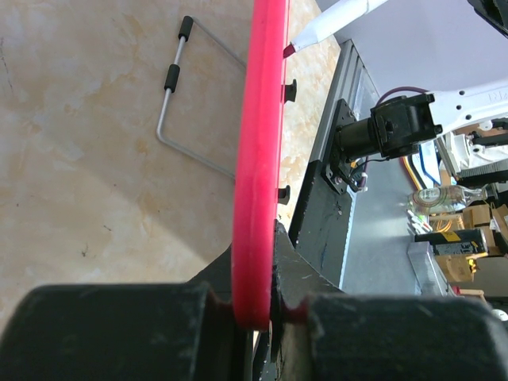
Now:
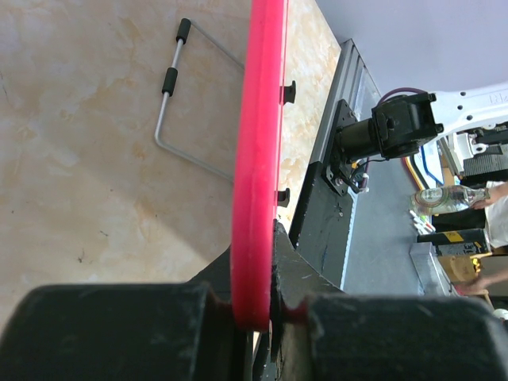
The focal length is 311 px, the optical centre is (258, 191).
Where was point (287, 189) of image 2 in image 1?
[287, 186]
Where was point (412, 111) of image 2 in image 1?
[411, 113]
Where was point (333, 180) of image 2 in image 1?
[333, 179]
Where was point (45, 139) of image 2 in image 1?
[50, 133]
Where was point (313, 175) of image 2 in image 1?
[313, 174]
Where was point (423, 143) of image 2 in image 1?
[421, 143]
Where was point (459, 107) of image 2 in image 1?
[458, 107]
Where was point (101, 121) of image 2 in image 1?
[105, 116]
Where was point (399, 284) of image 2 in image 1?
[397, 283]
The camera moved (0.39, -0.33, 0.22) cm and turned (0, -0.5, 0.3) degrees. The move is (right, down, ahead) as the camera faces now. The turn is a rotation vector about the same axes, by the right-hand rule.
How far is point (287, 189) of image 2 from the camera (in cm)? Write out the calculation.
Match in image 1: (287, 186)
Lens distortion: small
Without the rotation = (287, 186) rotated by (0, 0.5, -0.3) degrees = (290, 186)
Shift in x = 290 - 287 = 3 px, too small to triangulate
Depth ≈ 36.7 cm
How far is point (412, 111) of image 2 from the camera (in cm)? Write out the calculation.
Match in image 1: (411, 113)
Lens distortion: small
Without the rotation = (411, 113) rotated by (0, 0.5, -0.3) degrees = (414, 112)
Shift in x = 414 - 412 = 2 px, too small to triangulate
Depth ≈ 45.4 cm
